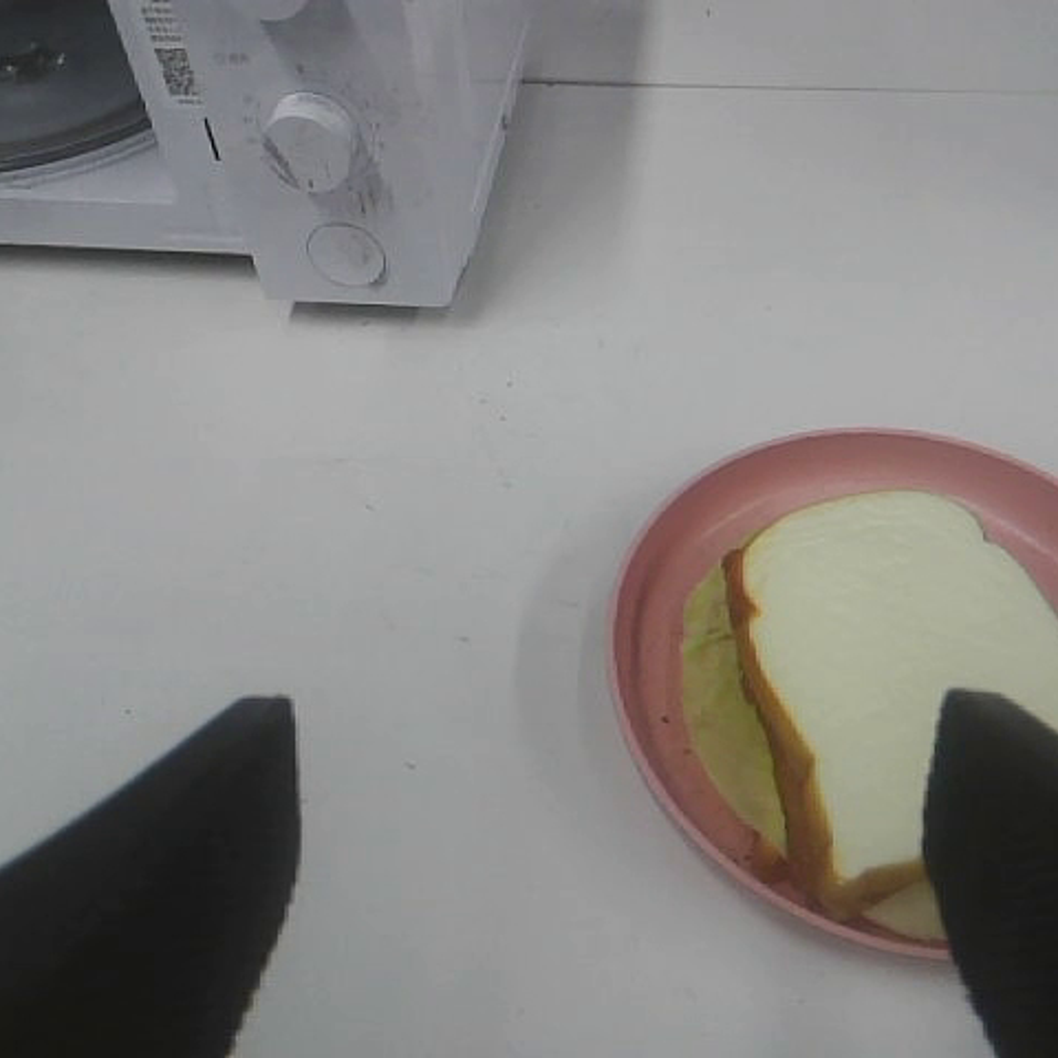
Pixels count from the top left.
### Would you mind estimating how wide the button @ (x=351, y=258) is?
About 36 millimeters, judging by the image.

